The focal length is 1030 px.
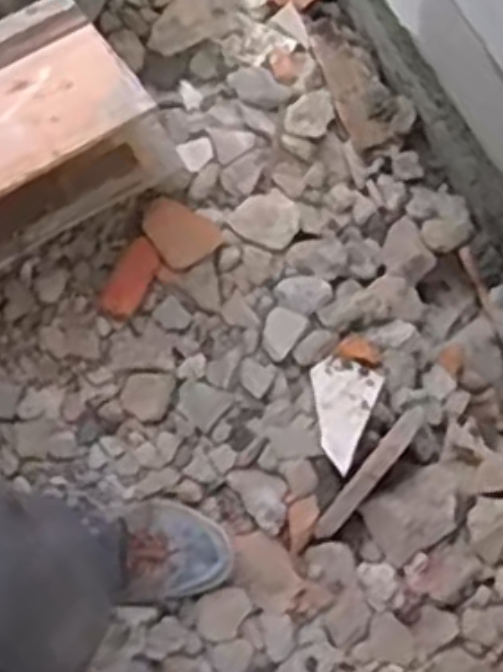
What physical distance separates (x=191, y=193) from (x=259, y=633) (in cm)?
59.5

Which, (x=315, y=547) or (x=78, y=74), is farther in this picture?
(x=315, y=547)

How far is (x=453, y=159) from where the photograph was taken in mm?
1450

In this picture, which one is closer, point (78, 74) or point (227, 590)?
point (78, 74)

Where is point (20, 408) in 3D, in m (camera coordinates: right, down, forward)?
(-0.307, 0.096, 1.372)

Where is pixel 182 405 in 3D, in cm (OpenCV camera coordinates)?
(-9.4, 9.1, 140.0)

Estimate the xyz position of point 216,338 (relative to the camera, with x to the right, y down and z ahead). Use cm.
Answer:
(-4.9, 0.2, 142.4)

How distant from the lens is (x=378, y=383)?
1.41 m

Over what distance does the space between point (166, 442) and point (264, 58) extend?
56.9 centimetres

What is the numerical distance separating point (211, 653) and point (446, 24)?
85.7cm

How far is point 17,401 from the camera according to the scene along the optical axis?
137.3cm

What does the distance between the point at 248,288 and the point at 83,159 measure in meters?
0.32

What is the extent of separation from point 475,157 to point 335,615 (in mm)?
634

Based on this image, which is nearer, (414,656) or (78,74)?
(78,74)

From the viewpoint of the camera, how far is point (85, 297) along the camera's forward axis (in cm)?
142.4

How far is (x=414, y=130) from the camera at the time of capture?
4.947 feet

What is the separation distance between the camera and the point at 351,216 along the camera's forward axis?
1498mm

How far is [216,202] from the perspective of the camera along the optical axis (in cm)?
146.2

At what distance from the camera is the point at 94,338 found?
1.41 meters

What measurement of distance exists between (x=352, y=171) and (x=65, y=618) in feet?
2.95

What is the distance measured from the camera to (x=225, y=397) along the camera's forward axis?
1.41m
